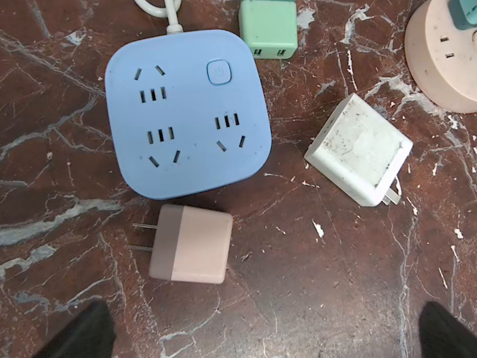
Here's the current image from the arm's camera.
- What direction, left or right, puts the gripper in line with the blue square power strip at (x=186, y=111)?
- Left
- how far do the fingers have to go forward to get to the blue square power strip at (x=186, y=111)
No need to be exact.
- 5 in
